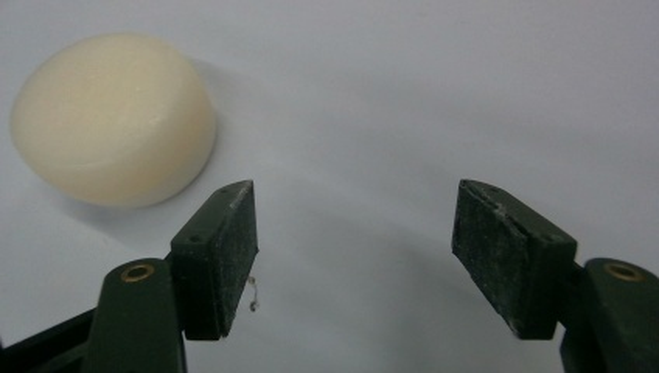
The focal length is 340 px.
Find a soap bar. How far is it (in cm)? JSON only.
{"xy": [112, 118], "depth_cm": 11.1}
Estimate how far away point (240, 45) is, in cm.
16.5
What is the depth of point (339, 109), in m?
0.145
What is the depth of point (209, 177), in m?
0.137
